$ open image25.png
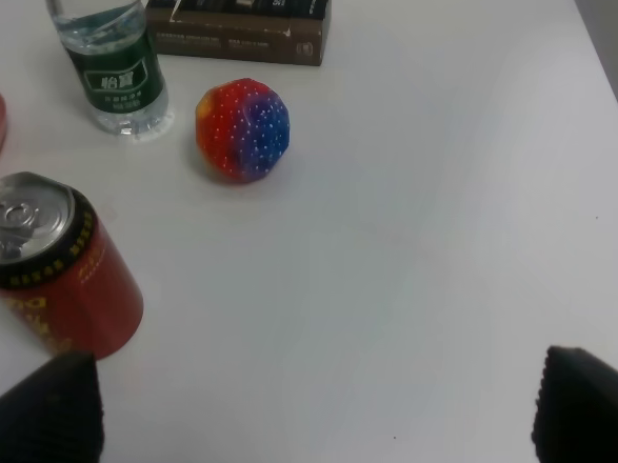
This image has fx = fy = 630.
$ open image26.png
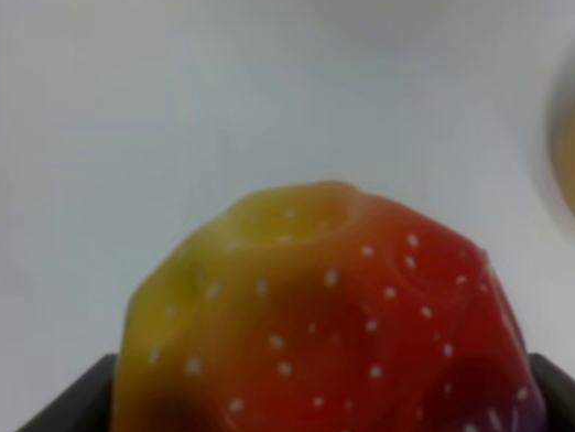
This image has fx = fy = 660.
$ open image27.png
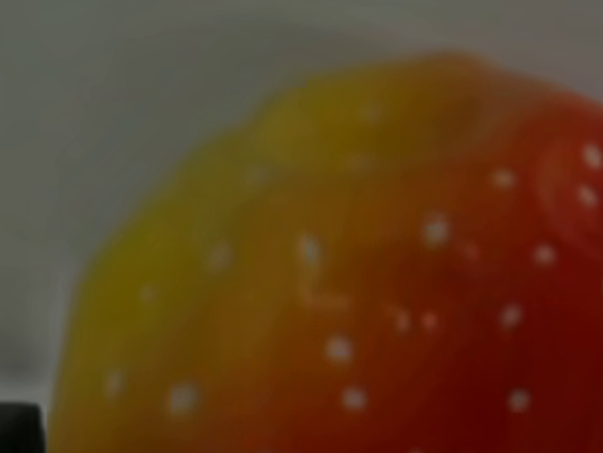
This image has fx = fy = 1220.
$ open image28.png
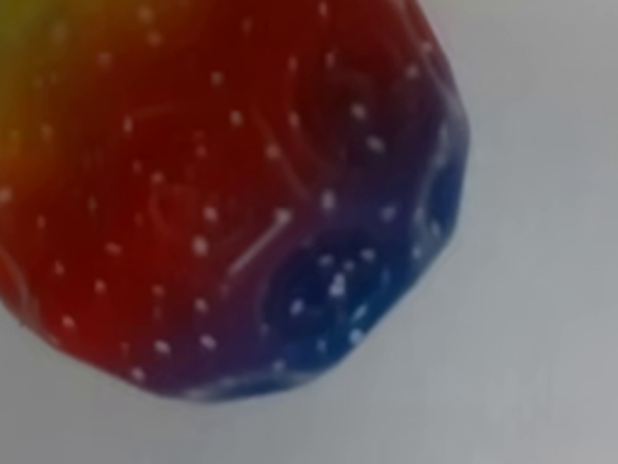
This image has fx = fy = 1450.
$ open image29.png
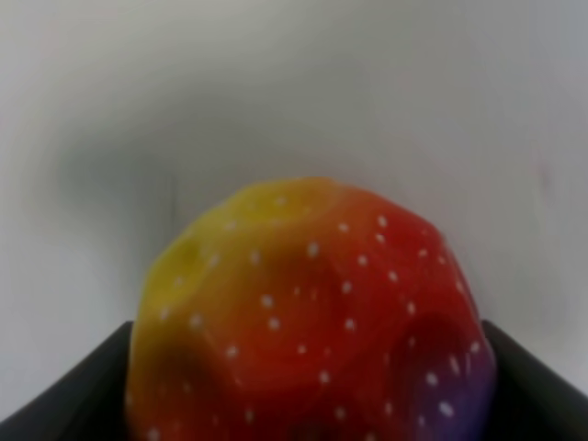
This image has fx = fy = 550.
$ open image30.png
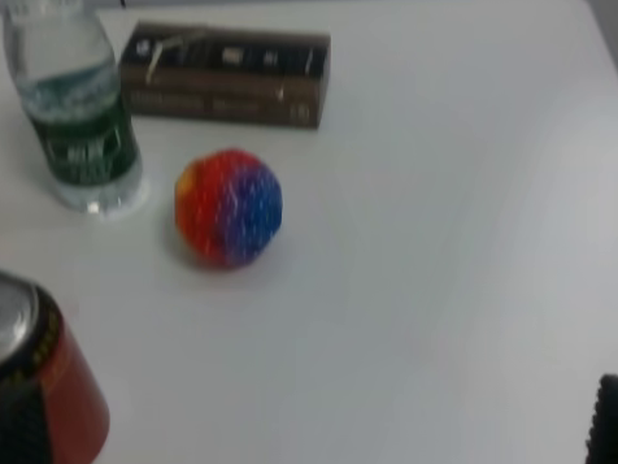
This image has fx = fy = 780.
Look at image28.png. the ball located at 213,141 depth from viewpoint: 16 cm
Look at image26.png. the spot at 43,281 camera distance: 30 cm
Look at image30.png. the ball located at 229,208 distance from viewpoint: 45 cm
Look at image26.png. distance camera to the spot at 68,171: 31 cm
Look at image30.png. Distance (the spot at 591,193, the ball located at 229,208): 25 cm
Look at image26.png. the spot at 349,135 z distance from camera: 30 cm
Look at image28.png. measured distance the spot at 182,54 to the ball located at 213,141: 1 cm
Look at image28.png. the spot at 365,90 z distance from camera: 17 cm
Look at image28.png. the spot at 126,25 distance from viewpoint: 16 cm
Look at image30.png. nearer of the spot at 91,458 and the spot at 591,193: the spot at 91,458
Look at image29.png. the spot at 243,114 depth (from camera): 13 cm
